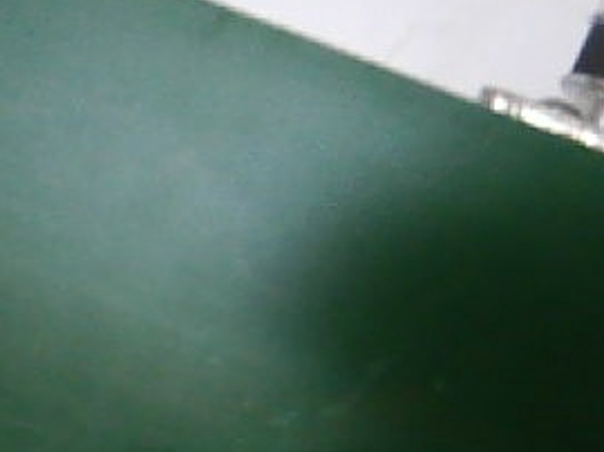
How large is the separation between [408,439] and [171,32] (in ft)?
0.225

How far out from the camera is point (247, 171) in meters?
0.161

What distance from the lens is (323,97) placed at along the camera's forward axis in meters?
0.161

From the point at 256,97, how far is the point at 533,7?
9.1 cm

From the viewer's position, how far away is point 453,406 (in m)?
0.157

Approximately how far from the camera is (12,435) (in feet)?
0.539

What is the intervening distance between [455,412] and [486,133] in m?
0.040

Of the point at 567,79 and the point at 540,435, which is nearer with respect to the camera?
the point at 540,435

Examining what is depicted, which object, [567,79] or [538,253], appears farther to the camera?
[567,79]

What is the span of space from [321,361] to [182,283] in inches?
0.93

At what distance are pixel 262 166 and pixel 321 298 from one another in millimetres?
21

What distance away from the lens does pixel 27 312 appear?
0.164 meters

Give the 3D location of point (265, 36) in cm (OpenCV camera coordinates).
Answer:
(-0.5, -2.7, 16.2)

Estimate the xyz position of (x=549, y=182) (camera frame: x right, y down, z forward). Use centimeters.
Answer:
(3.5, -0.6, 15.7)

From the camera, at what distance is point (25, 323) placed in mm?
164

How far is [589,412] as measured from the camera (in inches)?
6.10

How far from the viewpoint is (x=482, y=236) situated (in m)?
0.158

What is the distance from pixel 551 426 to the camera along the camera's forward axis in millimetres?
156

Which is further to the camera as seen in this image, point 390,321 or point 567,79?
point 567,79

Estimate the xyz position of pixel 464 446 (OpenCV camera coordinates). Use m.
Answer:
(0.023, 0.032, 0.157)
